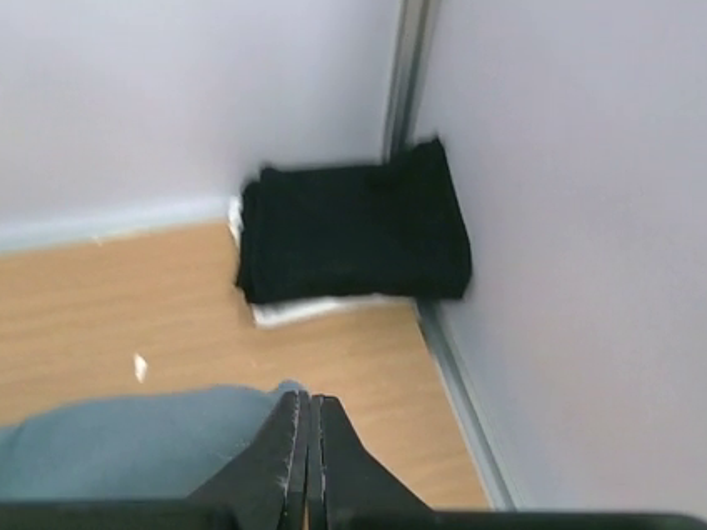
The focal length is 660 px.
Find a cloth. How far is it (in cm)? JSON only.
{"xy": [339, 230], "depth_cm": 69.6}
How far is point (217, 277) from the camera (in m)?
0.742
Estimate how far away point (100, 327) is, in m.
0.697
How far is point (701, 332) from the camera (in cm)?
37.6
